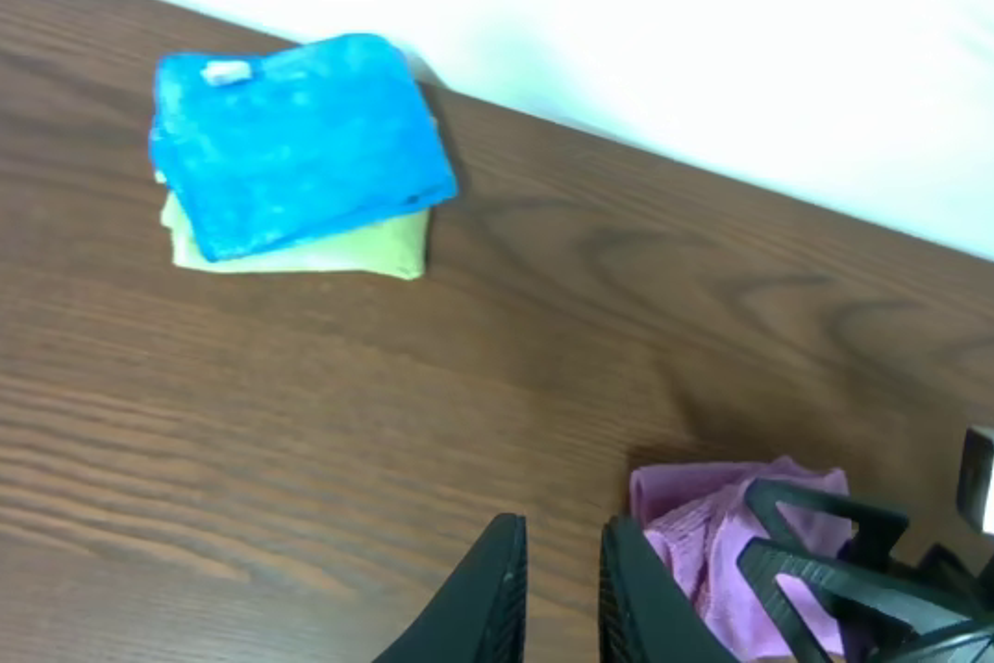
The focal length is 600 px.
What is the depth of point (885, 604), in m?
0.213
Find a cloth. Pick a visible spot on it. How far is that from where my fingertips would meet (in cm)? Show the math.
Where the fingertips would meet: at (555, 543), depth ≈ 9.5 cm
Cloth: at (298, 150), depth ≈ 34.8 cm
Forward = object depth - fingertip depth = 34.8 - 9.5 = 25.3 cm
Right of the fingertips ≈ -15.2 cm
Down from the fingertips ≈ -13.8 cm
Straight-line distance = √(forward² + right² + down²) = √(25.3² + (-15.2)² + (-13.8)²) = 32.6 cm
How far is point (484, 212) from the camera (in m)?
0.429
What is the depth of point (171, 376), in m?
0.347
